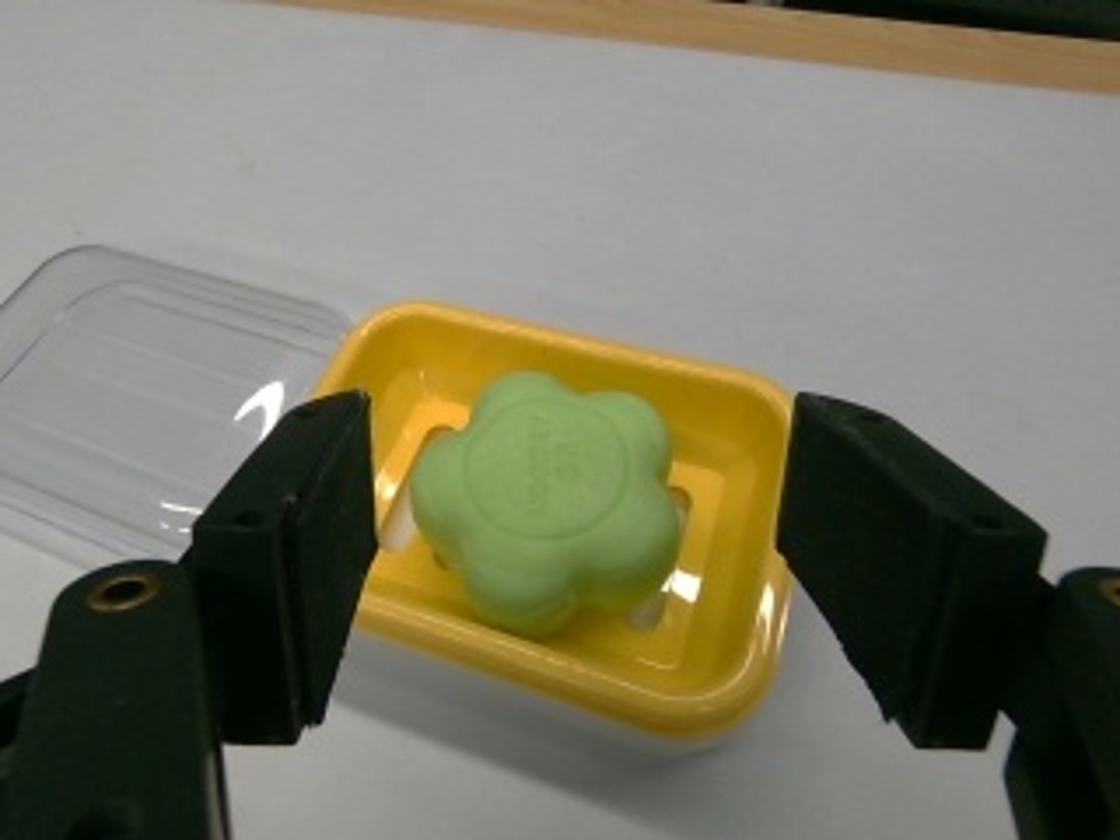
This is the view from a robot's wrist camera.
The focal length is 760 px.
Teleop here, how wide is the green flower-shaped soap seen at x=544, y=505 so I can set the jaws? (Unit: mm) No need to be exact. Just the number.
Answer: 59
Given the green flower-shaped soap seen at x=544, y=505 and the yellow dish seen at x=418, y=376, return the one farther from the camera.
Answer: yellow dish
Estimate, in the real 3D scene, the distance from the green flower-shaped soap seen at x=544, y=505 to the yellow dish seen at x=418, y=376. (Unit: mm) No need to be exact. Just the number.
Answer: 78
